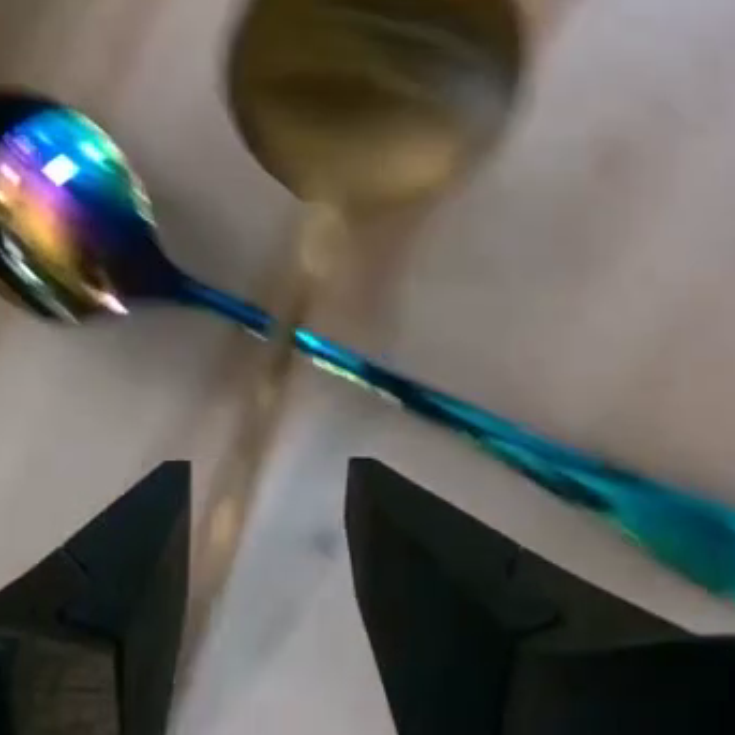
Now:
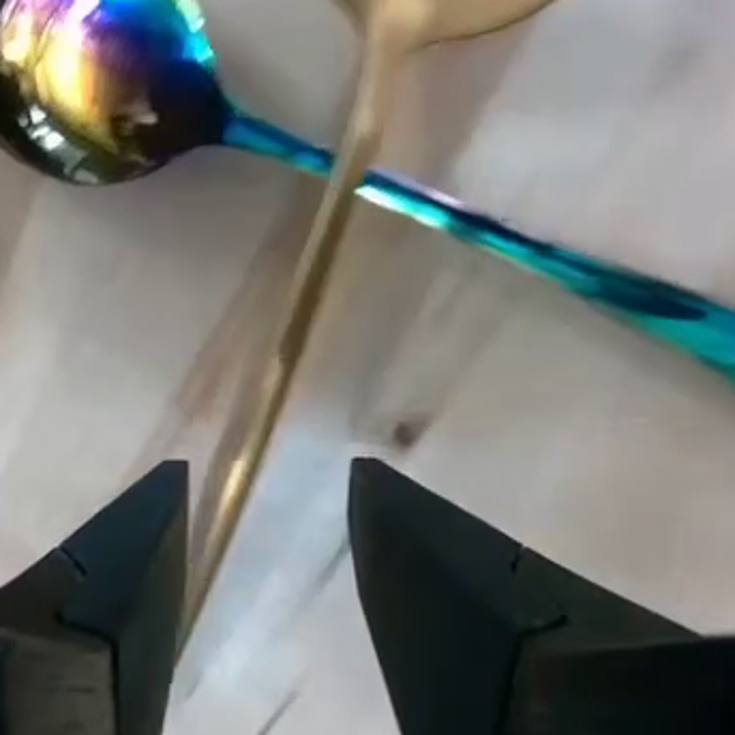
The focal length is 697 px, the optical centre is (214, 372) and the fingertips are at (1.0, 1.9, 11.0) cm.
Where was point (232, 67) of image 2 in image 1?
[179, 228]
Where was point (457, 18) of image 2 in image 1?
[373, 192]
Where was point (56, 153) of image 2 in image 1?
[33, 287]
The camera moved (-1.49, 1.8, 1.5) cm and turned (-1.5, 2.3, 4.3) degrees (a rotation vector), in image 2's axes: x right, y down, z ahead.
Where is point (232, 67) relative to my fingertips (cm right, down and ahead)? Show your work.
Same point in image 1: (179, 228)
Lens distortion: small
Without the rotation = (179, 228) rotated by (1.5, -2.3, -4.3) degrees = (139, 213)
Shift in y = 213 - 67 = 146 px
Pixels from centre = 213 - 372 = -159 px
Depth = (focal length · move down - pixels from centre · move ahead) / shift = (697 · 1.8 - (-159) · 1.5) / 146 = (1254.6 - (-238.5)) / 146 = 1493.1 / 146 = 10.2 cm
Right of the camera = (x - centre x) · depth / focal length = (232 - 214) · 10.2 / 697 = 0.3 cm
Down from the camera = (y - centre y) · depth / focal length = (67 - 372) · 10.2 / 697 = -4.5 cm
Offset = (right, down, depth) - fingertips = (0.3, -4.5, 10.2) - (1.0, 1.9, 11.0) = (-0.7, -6.4, -0.8) cm
If I closed now, would that point be between the fingertips? no
